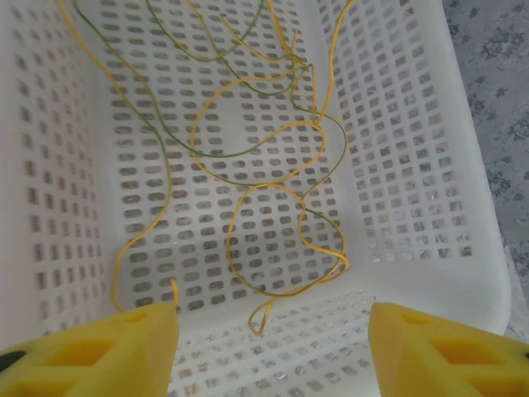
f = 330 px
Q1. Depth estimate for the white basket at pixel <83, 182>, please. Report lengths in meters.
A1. 0.177 meters

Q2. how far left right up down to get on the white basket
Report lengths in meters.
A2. 0.104 meters to the left / 0.004 meters up

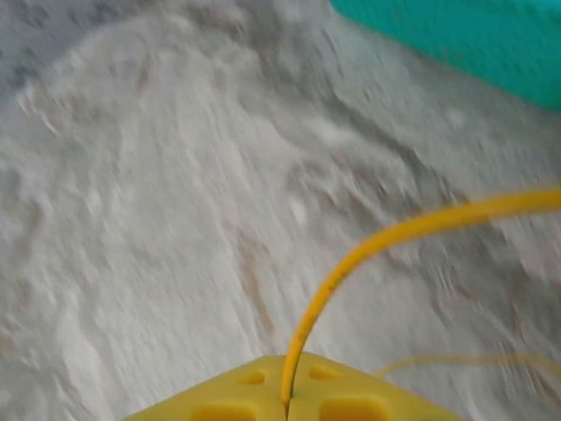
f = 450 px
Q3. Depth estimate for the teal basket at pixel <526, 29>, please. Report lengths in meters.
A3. 0.202 meters

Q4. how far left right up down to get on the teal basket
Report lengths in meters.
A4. 0.111 meters to the right / 0.059 meters up

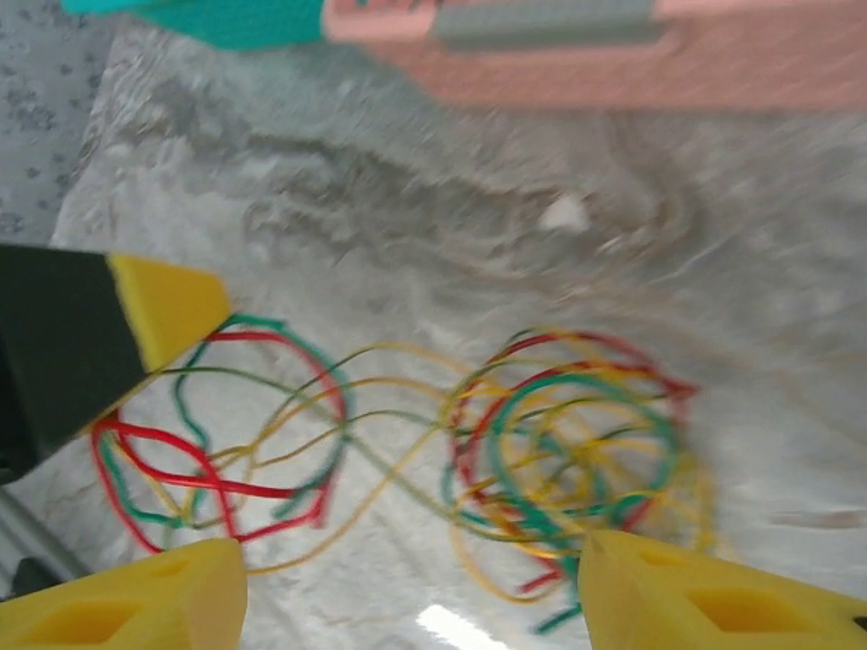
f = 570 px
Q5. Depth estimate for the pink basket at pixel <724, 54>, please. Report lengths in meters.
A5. 0.179 meters

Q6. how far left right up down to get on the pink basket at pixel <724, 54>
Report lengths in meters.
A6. 0.102 meters to the right / 0.081 meters up

